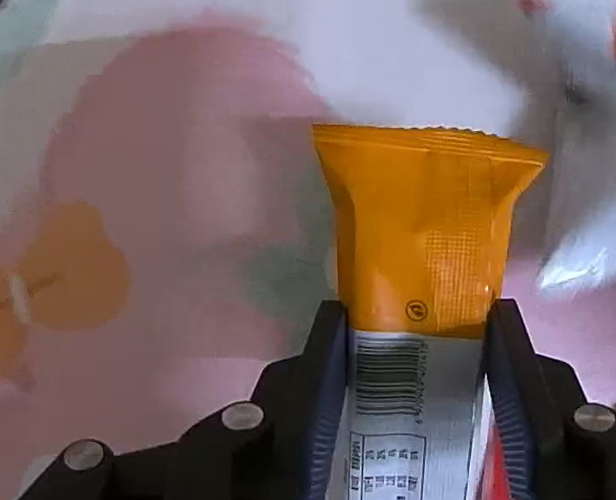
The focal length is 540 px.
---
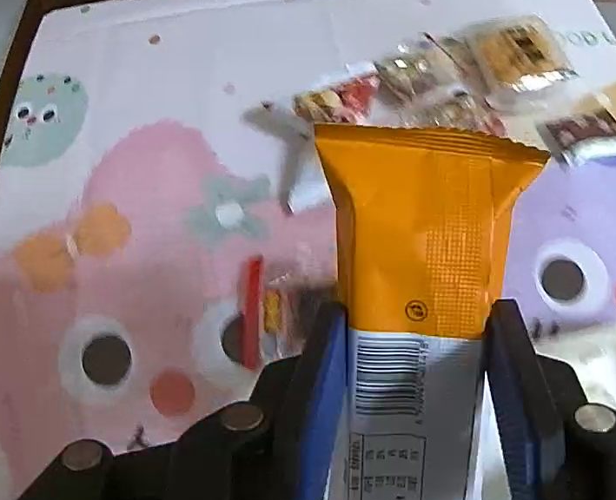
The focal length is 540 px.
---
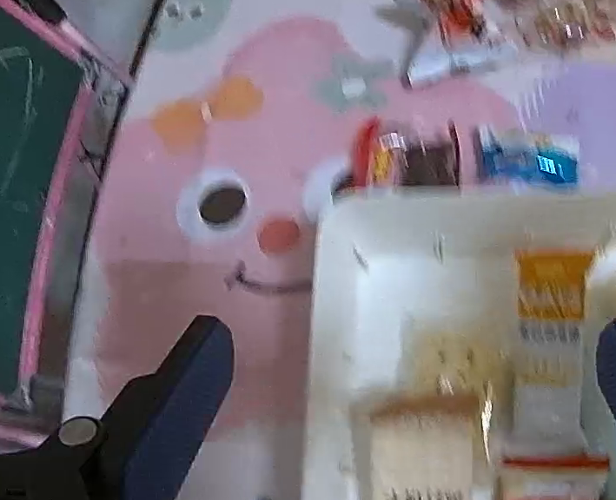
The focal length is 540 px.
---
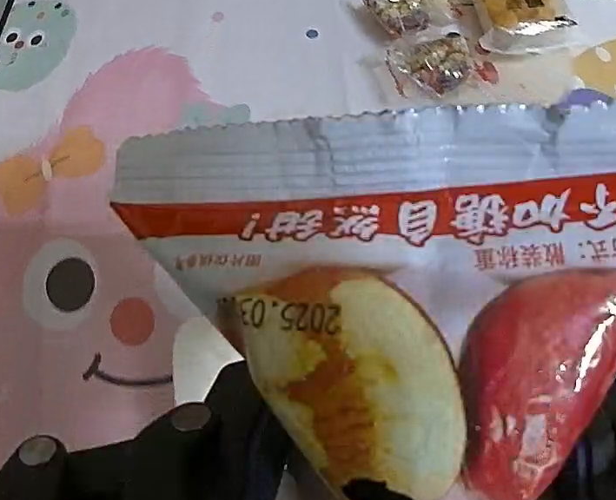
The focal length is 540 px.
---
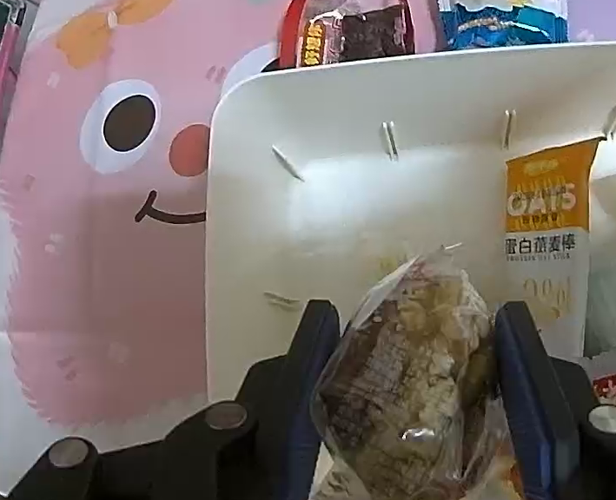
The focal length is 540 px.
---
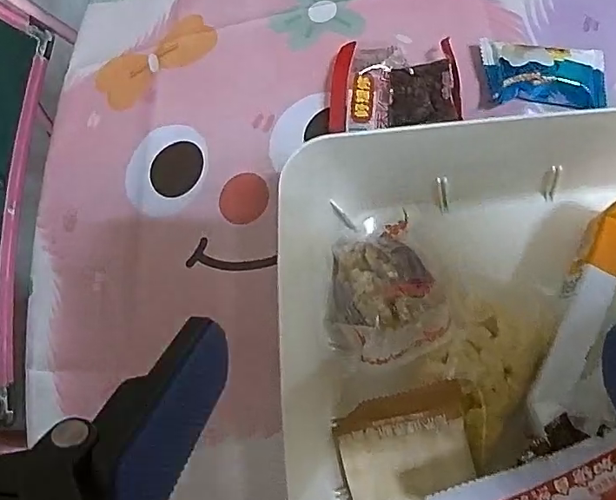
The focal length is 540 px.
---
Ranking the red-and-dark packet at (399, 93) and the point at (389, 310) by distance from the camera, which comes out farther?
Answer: the red-and-dark packet at (399, 93)
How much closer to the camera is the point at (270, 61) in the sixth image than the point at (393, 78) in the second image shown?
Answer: 3.3 inches
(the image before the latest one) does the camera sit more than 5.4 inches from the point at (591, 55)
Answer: yes
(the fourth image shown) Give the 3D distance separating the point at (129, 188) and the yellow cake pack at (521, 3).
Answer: 16.6 inches
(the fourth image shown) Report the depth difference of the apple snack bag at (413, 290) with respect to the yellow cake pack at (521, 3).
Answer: -13.0 inches
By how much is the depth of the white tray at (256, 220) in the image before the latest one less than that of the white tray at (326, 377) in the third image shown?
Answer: 2.1 inches
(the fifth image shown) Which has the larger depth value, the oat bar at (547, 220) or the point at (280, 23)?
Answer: the point at (280, 23)
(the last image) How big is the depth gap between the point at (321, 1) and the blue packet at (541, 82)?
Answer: 3.4 inches
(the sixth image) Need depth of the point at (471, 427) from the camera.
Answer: 8.9 inches
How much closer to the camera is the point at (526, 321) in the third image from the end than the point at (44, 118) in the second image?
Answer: 16.1 inches
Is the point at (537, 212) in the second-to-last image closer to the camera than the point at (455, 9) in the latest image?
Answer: yes
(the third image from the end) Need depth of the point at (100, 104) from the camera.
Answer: 16.5 inches
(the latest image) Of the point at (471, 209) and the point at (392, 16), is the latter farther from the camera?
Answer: yes
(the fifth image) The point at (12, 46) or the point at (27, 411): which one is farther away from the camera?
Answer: the point at (12, 46)
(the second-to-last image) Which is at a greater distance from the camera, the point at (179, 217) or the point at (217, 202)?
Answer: the point at (179, 217)
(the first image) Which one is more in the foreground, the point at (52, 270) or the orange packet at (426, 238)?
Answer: the orange packet at (426, 238)
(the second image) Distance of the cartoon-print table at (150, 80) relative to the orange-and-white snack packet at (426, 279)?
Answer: 17.7 inches
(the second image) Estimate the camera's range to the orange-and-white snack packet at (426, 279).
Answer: 4.3 inches
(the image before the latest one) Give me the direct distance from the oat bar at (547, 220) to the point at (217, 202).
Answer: 5.5 inches
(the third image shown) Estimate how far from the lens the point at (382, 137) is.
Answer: 16.0 inches
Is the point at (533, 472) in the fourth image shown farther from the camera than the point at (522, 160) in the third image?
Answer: no
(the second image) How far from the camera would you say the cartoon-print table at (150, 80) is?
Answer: 19.1 inches
